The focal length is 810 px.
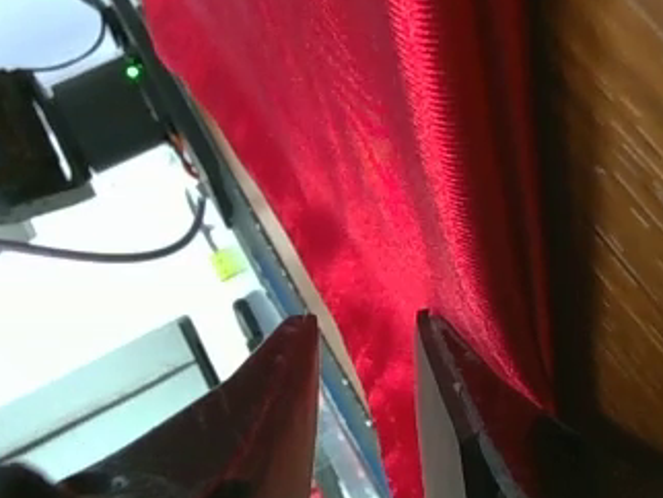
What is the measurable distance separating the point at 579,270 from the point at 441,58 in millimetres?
28

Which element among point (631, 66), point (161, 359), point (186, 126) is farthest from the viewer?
point (161, 359)

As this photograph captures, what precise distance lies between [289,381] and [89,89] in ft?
1.415

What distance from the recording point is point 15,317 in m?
2.721

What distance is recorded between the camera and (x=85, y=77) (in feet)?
1.656

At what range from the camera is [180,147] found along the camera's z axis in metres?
0.521

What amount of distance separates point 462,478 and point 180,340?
9.318ft

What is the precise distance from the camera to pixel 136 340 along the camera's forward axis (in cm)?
284.8

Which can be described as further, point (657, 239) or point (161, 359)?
point (161, 359)

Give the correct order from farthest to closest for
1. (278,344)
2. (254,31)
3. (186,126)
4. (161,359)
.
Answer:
(161,359)
(186,126)
(254,31)
(278,344)

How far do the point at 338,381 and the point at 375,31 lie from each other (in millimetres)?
303

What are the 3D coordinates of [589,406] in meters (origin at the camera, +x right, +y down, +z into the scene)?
(0.031, 0.019, 0.097)

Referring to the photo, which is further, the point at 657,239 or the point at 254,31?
the point at 254,31

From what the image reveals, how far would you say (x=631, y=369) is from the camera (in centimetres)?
8.3

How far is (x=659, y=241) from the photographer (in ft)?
0.218

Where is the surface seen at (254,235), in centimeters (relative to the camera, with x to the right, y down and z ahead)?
(-4.2, -0.8, 44.9)

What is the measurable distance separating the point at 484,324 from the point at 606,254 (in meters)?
0.025

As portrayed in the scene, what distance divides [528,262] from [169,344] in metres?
2.844

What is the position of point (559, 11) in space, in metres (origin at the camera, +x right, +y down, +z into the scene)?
(0.018, -0.019, 0.064)

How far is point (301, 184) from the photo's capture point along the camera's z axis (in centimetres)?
21.7

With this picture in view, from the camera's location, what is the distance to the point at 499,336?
3.81 inches

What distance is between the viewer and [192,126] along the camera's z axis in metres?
0.474
